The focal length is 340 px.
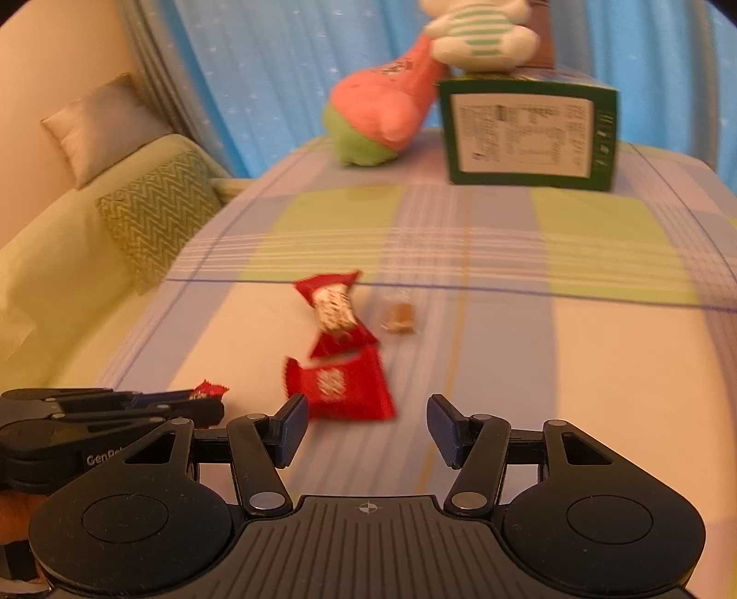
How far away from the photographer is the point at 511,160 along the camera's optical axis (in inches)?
12.99

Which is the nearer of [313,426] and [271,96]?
[313,426]

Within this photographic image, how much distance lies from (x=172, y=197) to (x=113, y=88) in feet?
2.198

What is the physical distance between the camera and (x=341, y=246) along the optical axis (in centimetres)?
33.4

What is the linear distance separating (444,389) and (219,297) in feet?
0.785

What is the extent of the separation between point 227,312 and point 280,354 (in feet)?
0.291

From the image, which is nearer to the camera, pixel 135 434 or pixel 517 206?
pixel 135 434

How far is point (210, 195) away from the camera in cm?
106.2

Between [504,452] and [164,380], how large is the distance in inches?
11.37

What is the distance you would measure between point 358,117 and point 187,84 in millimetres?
1048

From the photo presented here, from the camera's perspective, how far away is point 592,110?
254 mm

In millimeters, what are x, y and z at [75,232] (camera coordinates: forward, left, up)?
(805, 956, 283)

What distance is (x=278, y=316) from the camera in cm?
28.8

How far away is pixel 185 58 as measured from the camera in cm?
86.3

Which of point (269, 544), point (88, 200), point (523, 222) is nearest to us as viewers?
point (269, 544)

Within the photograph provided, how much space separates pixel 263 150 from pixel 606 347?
122.5cm

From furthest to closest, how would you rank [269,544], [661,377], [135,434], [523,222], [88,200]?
[88,200] → [523,222] → [661,377] → [135,434] → [269,544]

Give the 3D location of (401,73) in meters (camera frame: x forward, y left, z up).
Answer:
(0.394, -0.048, 0.343)

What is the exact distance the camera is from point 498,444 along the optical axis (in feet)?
0.256

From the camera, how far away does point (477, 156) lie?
34.0cm

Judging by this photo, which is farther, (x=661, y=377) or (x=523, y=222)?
(x=523, y=222)

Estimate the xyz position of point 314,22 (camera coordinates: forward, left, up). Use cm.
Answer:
(60.0, 12.7, 71.5)

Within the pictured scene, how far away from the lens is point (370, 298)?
0.277 metres
